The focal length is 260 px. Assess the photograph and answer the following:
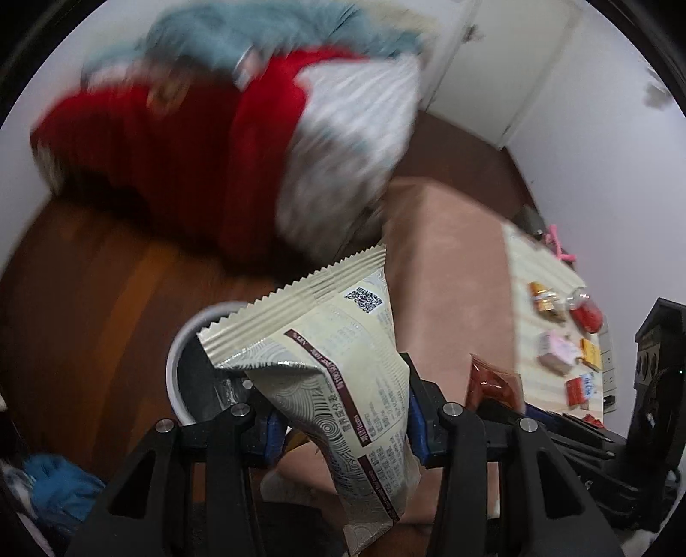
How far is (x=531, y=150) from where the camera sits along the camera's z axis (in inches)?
61.08

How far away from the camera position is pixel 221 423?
7.4cm

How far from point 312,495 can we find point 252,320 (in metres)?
0.579

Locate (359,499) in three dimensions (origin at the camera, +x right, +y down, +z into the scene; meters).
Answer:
(0.006, 0.090, 0.087)

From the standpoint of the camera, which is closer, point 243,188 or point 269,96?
point 269,96

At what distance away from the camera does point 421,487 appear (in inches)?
8.75

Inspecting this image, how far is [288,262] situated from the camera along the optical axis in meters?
0.826

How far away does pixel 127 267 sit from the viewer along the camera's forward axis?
66.4 centimetres

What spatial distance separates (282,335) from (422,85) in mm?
2592

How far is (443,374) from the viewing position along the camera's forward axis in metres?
0.294

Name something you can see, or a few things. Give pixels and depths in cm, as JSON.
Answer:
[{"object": "cream snack bag", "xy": [326, 364], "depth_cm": 7.0}]

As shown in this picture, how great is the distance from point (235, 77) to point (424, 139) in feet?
5.147

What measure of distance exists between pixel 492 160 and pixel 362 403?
242.9 centimetres

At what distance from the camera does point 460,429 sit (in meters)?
0.070

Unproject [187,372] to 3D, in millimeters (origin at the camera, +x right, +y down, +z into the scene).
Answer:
(-291, 150, 405)

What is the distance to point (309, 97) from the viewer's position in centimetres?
43.9

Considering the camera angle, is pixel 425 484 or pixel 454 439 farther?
pixel 425 484

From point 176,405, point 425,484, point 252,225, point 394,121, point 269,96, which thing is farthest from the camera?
point 252,225
